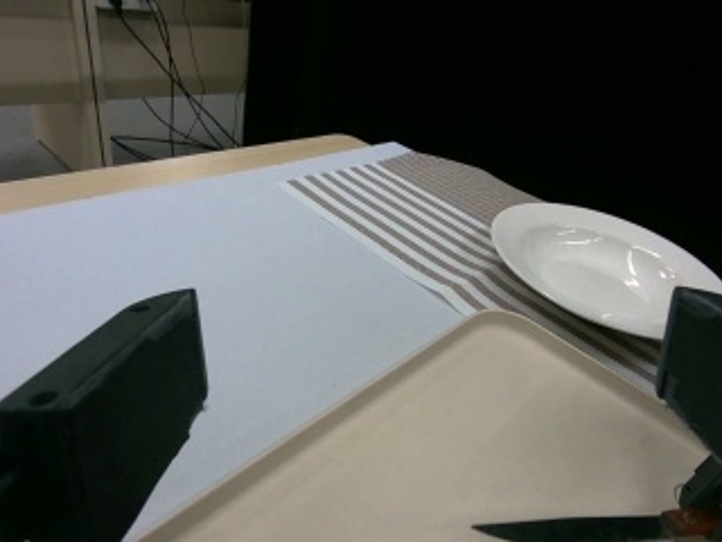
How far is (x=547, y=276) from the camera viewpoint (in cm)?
42.4

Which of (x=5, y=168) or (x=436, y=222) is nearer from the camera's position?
(x=436, y=222)

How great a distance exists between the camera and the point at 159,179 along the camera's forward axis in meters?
0.501

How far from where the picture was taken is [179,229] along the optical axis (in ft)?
1.361

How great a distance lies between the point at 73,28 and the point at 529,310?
5.552ft

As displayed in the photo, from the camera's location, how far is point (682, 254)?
436 mm

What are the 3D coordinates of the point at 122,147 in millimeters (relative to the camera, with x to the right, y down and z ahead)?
(-1053, -547, 2240)

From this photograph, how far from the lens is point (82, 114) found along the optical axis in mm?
1724

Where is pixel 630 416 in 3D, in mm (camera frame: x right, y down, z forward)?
(176, 95, 306)

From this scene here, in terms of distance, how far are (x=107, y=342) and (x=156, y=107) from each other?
8.185 ft

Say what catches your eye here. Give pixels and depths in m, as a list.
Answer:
- plate [603, 265]: 0.448 m

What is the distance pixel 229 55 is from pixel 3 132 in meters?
1.109

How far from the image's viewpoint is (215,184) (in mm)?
493

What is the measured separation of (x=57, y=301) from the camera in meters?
0.322

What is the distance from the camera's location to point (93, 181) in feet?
1.559

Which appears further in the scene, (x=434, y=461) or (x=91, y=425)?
(x=434, y=461)

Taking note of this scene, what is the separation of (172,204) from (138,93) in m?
1.549

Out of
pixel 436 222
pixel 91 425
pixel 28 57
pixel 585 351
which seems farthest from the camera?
pixel 28 57
